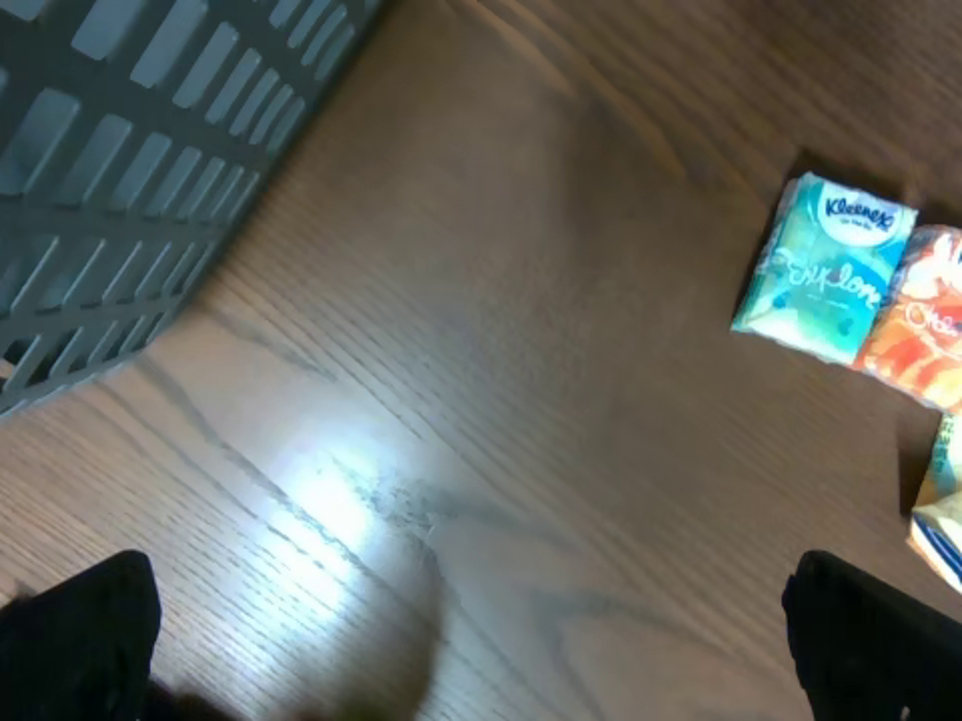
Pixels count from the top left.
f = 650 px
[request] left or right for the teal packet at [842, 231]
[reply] right
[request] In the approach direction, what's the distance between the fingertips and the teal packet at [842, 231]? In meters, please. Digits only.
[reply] 0.207
